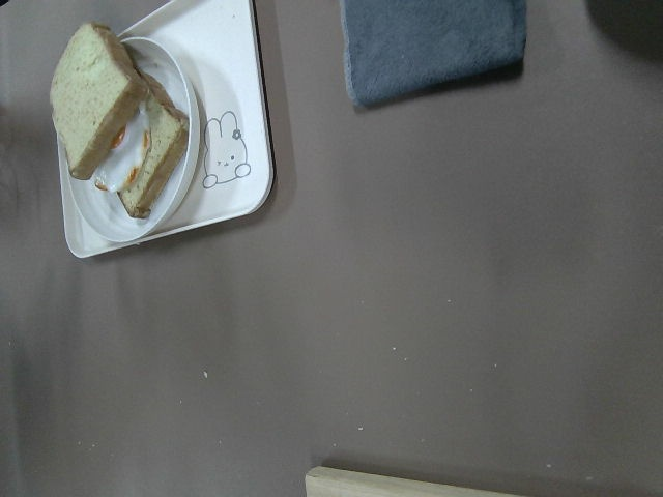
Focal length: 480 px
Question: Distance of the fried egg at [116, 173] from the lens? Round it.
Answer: 0.48 metres

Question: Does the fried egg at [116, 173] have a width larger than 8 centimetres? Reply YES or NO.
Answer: NO

